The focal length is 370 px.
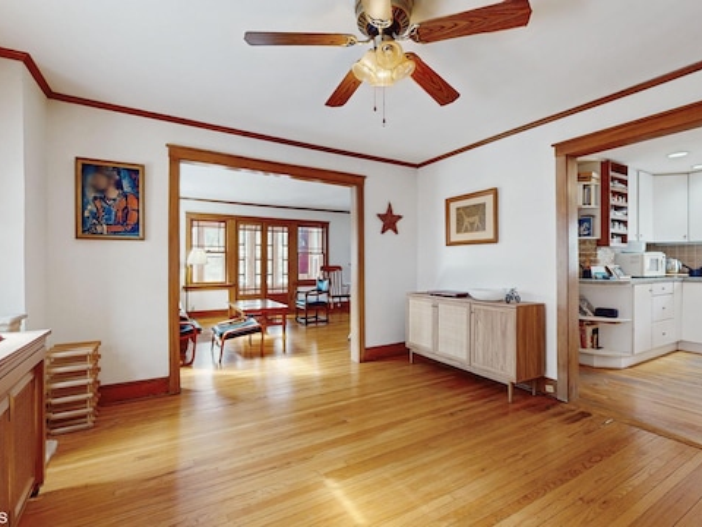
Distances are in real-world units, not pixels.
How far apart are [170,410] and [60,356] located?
2.87ft

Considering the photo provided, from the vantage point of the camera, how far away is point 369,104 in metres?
3.00

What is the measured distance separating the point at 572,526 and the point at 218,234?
7.58 m

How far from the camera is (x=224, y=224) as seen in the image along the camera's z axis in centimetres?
792

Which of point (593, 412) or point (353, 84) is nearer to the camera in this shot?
point (353, 84)

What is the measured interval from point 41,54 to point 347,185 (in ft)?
9.24

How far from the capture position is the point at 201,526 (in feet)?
5.52

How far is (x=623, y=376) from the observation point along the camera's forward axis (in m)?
3.73

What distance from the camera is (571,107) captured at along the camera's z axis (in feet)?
9.78

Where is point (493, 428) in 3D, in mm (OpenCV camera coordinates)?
(1050, 1206, 2653)

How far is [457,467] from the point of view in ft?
7.04

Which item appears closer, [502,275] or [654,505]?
[654,505]

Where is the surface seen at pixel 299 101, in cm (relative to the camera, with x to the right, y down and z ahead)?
(-41, -131, 296)

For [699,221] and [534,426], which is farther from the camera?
[699,221]

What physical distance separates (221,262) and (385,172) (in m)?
4.79

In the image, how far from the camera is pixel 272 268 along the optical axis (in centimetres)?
847

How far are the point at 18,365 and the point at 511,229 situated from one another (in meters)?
3.69

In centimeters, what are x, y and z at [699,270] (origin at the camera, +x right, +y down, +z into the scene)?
(486, 9, 497)

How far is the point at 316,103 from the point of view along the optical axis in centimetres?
299

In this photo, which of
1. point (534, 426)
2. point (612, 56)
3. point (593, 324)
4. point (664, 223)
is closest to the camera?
point (612, 56)

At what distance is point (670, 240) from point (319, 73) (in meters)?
5.34

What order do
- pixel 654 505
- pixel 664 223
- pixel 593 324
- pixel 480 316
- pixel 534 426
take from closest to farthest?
1. pixel 654 505
2. pixel 534 426
3. pixel 480 316
4. pixel 593 324
5. pixel 664 223

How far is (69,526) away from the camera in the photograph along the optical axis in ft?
5.53
